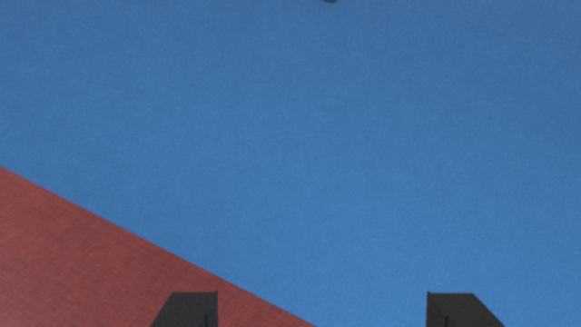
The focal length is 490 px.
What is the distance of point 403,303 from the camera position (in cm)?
117.9

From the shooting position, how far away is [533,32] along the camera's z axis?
2572 mm

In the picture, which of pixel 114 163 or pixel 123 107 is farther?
pixel 123 107

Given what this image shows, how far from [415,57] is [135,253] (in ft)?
6.685

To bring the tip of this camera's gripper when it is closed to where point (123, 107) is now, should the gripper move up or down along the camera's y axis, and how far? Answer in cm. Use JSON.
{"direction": "up", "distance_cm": 25.4}

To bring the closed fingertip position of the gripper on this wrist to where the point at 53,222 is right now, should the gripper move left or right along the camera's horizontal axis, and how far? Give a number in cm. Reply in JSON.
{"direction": "left", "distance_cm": 22.6}

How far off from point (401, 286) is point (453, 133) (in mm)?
758

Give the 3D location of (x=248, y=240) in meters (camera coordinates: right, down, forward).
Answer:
(-0.113, 0.206, 1.308)

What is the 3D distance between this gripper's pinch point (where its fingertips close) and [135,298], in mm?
266

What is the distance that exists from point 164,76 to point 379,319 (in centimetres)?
130.5

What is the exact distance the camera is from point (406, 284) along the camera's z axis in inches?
48.19

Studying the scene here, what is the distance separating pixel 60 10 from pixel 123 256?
238.7 centimetres

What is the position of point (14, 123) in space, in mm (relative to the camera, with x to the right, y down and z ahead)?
(-938, -134, 1653)

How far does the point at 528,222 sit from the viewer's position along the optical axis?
142.7 cm

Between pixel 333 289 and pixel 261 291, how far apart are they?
0.579 feet

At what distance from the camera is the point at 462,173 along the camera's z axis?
1.590 metres

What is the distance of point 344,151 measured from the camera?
1647mm

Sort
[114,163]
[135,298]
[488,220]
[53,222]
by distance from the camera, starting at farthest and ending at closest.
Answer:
1. [114,163]
2. [488,220]
3. [53,222]
4. [135,298]

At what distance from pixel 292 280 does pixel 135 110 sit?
3.034 feet

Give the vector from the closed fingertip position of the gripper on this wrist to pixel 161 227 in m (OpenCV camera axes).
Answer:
(-0.362, 0.123, 1.162)

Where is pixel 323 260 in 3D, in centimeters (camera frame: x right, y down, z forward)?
(8.6, 25.2, 127.0)

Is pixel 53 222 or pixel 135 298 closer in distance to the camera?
pixel 135 298

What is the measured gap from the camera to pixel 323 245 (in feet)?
4.295

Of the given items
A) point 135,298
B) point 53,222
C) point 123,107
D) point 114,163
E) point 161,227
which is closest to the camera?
point 135,298

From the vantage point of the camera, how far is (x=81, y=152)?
61.29 inches

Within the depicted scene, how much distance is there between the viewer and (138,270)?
407 millimetres

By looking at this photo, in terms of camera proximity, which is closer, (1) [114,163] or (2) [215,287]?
(2) [215,287]
